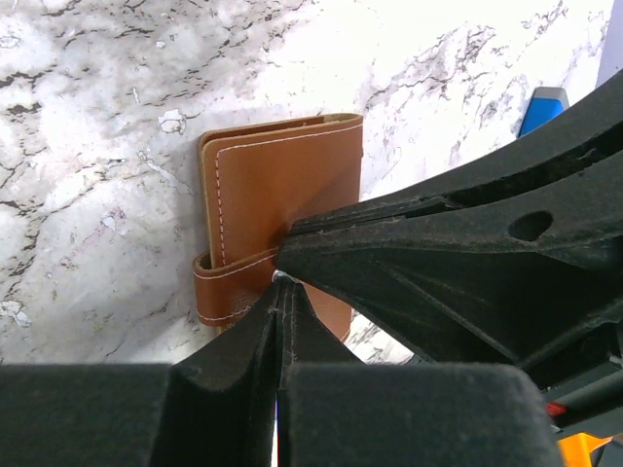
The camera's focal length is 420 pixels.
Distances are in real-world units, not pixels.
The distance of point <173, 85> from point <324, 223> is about 0.062 meters.
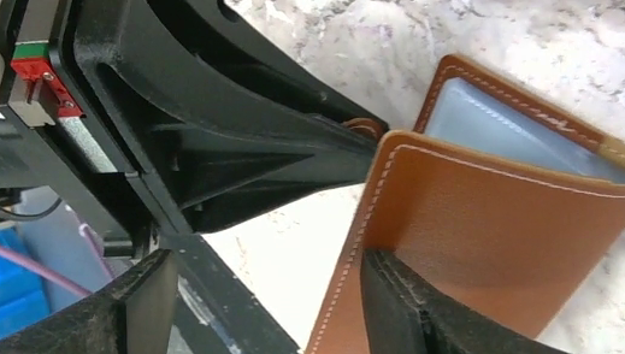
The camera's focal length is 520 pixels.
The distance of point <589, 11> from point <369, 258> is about 0.093 meters.
